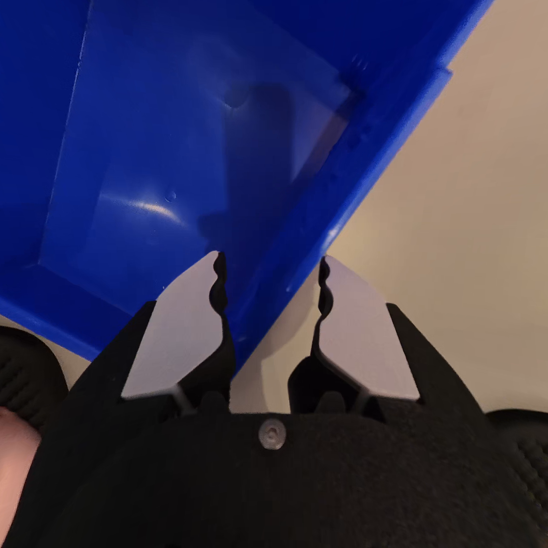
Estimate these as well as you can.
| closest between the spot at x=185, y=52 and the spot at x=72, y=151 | the spot at x=185, y=52 |
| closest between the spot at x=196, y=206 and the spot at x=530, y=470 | the spot at x=196, y=206 |
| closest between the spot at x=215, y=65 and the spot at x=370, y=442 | the spot at x=370, y=442 |
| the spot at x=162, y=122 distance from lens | 0.170 m |
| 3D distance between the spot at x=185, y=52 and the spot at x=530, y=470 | 0.462 m |
